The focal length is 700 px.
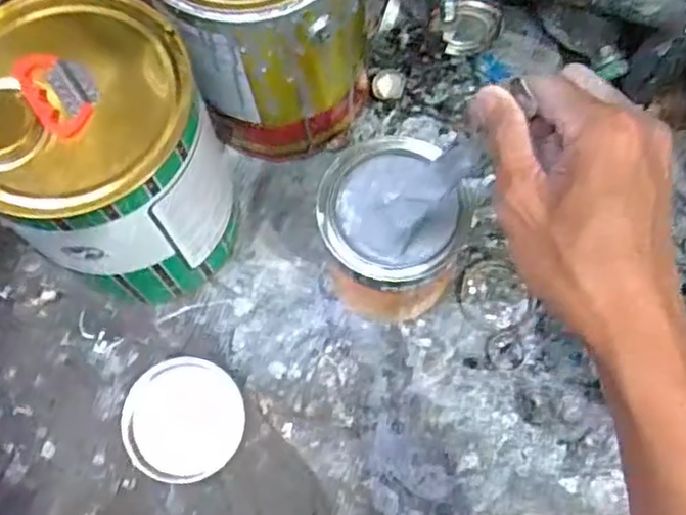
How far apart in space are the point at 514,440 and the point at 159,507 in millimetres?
287

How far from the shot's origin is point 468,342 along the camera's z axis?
59.2 centimetres

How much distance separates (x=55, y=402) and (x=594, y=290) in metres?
0.448

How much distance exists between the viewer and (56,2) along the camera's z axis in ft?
1.467

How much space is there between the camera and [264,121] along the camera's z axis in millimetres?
580

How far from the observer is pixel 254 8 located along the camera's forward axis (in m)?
0.451

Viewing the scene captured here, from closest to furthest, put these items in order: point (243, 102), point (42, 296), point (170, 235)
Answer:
point (170, 235) < point (243, 102) < point (42, 296)

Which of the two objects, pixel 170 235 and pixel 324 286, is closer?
pixel 170 235

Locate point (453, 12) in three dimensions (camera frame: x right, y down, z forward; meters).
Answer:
(0.101, -0.224, 0.639)

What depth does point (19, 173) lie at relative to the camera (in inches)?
16.92

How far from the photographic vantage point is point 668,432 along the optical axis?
0.896ft

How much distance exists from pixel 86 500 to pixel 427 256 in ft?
1.075

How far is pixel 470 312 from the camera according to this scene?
0.599 m

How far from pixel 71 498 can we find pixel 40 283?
0.610 feet

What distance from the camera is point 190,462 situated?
1.776 ft

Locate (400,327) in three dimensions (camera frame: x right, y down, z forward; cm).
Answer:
(4.9, 6.0, 59.5)

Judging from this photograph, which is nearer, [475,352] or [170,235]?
[170,235]

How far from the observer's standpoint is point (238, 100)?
1.772ft

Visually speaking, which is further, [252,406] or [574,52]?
[574,52]

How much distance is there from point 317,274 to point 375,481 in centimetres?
18.0

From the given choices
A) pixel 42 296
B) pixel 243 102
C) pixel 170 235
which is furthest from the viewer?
pixel 42 296

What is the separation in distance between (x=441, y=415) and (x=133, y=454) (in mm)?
248

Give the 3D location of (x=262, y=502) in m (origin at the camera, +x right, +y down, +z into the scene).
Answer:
(-0.063, 0.191, 0.544)
